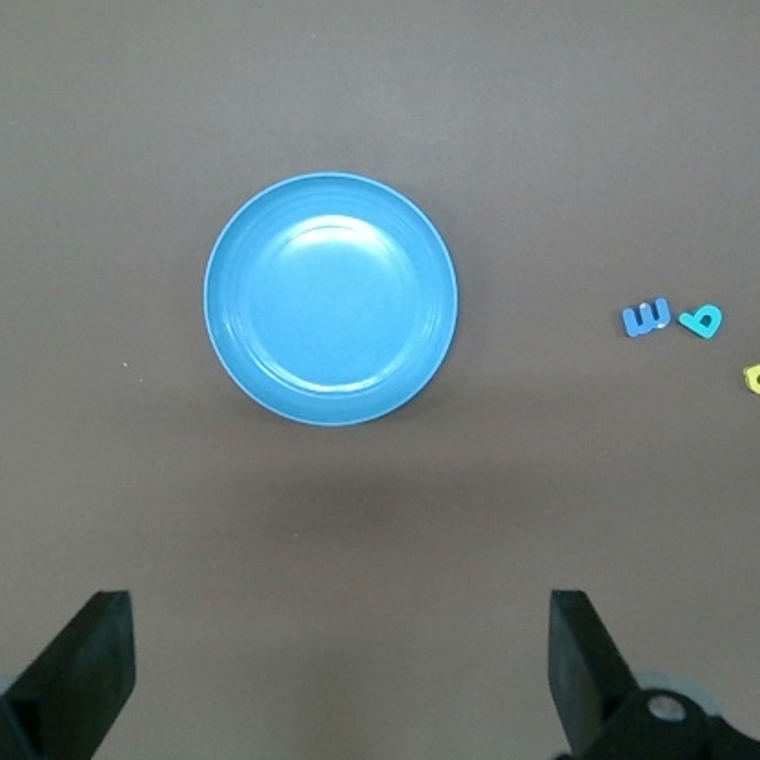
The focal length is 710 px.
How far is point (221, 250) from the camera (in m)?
0.55
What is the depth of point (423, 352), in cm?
56.2
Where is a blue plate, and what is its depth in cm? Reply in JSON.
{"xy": [328, 277], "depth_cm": 56.2}
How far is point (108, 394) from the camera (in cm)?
58.6
